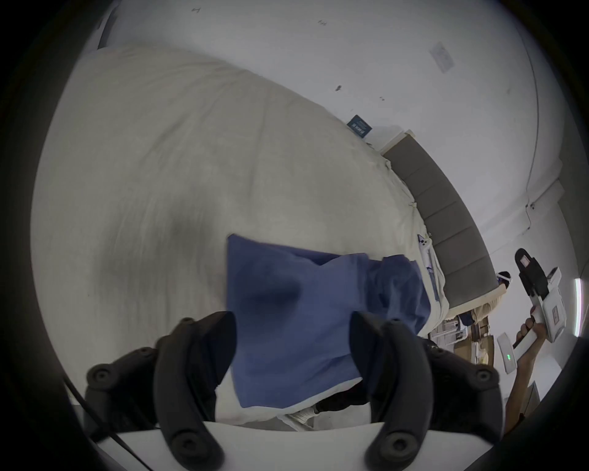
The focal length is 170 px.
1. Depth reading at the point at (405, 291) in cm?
around 26.5 centimetres
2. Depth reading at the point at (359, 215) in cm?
around 39.9 centimetres
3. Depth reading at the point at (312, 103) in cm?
around 78.0 centimetres
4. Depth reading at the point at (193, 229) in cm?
around 15.9 centimetres
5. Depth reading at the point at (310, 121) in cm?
around 53.4 centimetres
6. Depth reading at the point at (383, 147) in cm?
around 114.5 centimetres
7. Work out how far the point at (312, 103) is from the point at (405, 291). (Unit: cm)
around 98.9 centimetres
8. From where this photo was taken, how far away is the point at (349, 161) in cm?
around 54.7 centimetres
